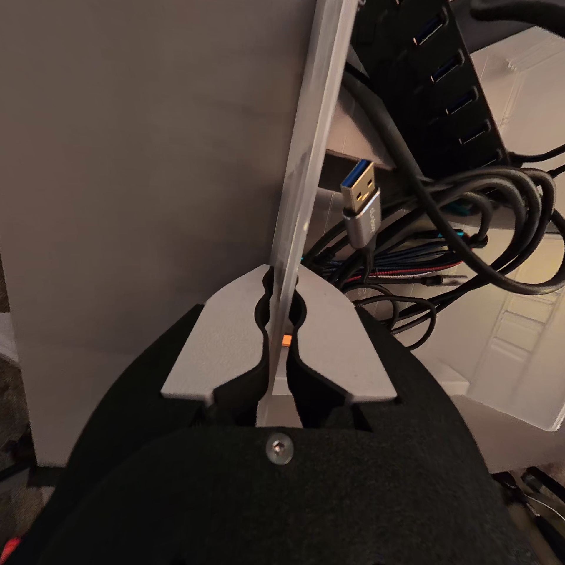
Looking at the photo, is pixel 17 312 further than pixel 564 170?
No

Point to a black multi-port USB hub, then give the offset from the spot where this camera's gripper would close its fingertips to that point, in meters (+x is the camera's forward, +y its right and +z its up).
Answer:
(440,76), offset (-0.010, 0.090, 0.108)

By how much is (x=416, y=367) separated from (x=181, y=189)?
171 millimetres

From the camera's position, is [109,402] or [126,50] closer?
[109,402]

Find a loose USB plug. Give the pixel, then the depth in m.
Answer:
(362,204), 0.102 m

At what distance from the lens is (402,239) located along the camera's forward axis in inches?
7.07

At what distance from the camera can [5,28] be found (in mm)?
126

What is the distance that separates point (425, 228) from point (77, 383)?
0.292 metres

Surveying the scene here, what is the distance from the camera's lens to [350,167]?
0.586 feet

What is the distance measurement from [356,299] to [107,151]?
0.205 meters

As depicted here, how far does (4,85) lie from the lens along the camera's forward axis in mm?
132

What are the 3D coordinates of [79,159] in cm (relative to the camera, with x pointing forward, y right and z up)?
(14.8, -12.7, 7.7)

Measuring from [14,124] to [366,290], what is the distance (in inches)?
9.99

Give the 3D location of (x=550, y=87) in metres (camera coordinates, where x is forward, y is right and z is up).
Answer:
(0.186, 0.210, 0.153)

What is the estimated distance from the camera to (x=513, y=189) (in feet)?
0.423

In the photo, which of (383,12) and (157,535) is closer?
(157,535)

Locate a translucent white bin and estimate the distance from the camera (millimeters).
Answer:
(308, 159), 91 millimeters

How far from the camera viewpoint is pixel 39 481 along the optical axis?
0.195 meters

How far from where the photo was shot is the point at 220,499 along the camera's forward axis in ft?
0.139

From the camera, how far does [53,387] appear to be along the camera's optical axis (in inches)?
7.07
